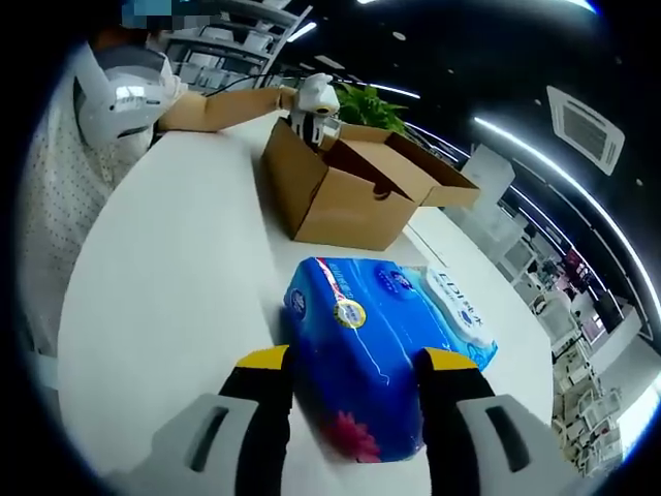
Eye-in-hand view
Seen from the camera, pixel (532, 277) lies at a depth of 195.3 centimetres.
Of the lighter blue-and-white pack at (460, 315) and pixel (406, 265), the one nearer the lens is the lighter blue-and-white pack at (460, 315).
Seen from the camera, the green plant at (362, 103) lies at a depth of 74.1 centimetres.
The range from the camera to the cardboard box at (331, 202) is 22.1 centimetres.
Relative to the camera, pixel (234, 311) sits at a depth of 13.7 centimetres.
